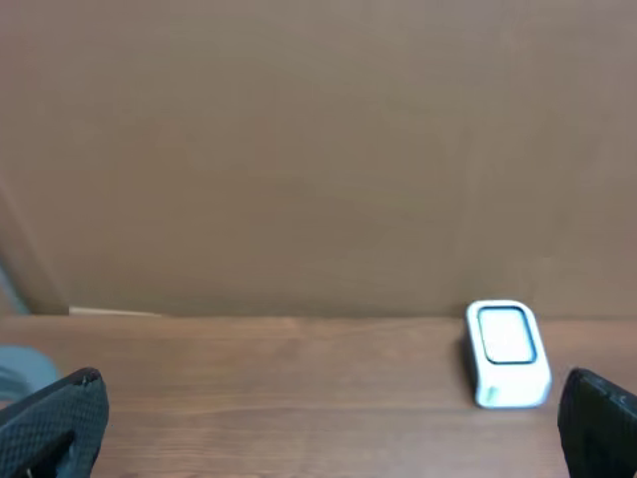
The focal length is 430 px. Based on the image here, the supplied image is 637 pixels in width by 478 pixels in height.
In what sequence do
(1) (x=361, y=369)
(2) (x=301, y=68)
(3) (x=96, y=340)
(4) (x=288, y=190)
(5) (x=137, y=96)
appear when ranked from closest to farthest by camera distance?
(2) (x=301, y=68)
(5) (x=137, y=96)
(4) (x=288, y=190)
(1) (x=361, y=369)
(3) (x=96, y=340)

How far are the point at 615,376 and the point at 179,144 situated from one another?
694mm

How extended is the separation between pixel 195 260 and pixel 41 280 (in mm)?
289

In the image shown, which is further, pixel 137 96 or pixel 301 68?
pixel 137 96

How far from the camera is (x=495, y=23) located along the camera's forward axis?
1.472 feet

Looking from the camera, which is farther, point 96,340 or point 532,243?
point 96,340

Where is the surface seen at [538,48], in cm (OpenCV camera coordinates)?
(23.9, -20.7, 46.1)

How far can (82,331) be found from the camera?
702 mm

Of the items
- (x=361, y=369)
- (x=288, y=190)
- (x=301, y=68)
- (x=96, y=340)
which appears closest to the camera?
(x=301, y=68)

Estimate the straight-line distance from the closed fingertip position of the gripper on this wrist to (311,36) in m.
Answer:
0.454

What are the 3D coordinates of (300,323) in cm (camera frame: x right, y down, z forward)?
(-2.9, 13.8, 70.9)

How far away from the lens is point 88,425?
90 millimetres

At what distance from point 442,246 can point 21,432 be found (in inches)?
23.83

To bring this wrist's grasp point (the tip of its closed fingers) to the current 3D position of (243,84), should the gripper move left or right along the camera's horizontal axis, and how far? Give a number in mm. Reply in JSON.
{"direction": "left", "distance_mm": 88}

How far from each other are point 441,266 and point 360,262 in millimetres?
123

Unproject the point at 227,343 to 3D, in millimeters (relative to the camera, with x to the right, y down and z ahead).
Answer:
(-142, 164, 679)

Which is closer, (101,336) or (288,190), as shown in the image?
(288,190)

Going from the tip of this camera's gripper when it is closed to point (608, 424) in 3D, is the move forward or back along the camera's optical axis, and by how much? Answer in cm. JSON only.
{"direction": "back", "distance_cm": 2.2}

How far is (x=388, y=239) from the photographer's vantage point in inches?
24.83

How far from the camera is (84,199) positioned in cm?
62.8

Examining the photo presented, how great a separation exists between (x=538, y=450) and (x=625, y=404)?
22.23 inches

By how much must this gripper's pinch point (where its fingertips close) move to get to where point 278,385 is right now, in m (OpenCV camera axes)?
(-0.058, 0.175, 0.520)

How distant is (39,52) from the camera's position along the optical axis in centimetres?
50.5

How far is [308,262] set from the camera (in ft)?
2.189

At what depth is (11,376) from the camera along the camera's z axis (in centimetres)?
29.7

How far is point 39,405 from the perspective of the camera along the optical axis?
77mm

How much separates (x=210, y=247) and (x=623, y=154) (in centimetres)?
57.5
